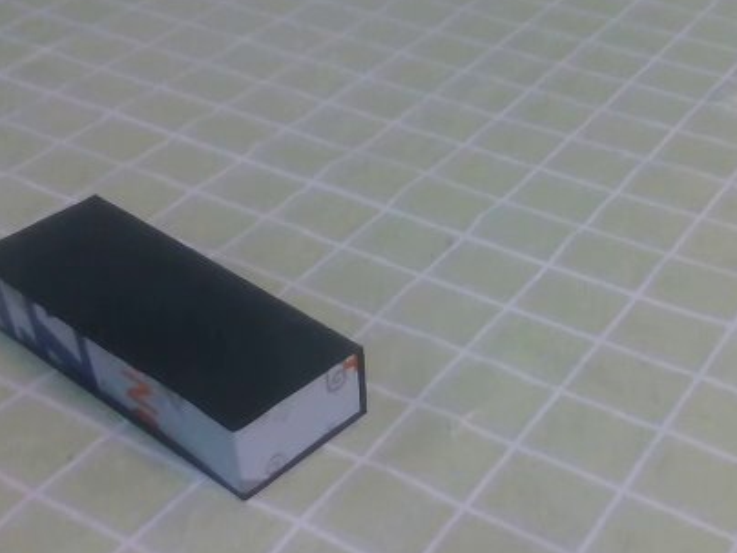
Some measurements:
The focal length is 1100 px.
Query: I'd like the real length of the case, please.
Result: 16.8 cm
Query: To pick up the case, how wide is it across?
Result: 7.5 cm
